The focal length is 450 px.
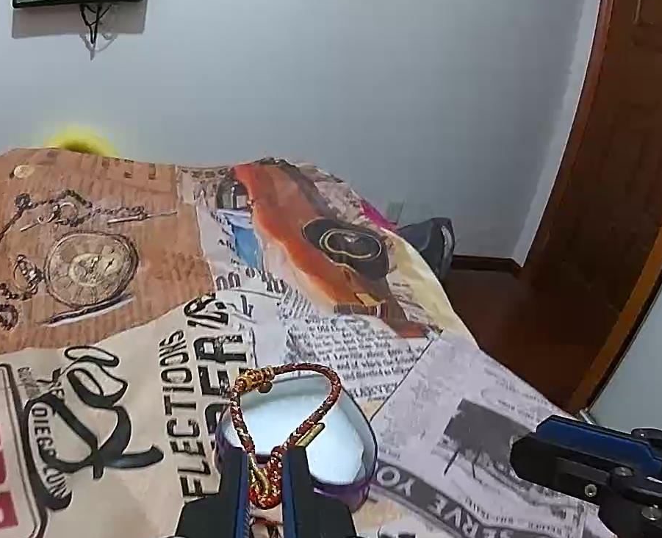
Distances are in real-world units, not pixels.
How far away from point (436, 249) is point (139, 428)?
59.29 inches

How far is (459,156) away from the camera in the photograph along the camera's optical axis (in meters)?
1.856

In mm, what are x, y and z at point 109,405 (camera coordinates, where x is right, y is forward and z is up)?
(-163, 293, -97)

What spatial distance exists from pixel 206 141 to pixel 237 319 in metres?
1.146

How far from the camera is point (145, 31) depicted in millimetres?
1157

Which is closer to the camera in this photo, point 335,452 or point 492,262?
point 335,452

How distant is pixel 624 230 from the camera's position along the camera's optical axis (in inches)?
65.48

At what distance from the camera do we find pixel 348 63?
4.835ft

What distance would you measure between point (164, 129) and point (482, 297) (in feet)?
4.944

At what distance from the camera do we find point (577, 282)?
74.94 inches

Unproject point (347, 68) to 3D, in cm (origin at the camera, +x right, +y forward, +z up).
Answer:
(7.5, 148.1, 70.6)

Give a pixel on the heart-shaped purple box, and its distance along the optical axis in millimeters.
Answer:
[344,444], 270 millimeters

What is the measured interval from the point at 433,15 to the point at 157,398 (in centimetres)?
168.0

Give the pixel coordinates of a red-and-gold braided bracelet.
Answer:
(267, 422)

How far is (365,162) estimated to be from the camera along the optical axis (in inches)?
66.92

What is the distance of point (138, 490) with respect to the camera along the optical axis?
0.214 metres

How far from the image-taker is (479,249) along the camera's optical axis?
2.201m

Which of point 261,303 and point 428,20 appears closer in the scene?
point 261,303

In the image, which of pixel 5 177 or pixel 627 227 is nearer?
pixel 5 177
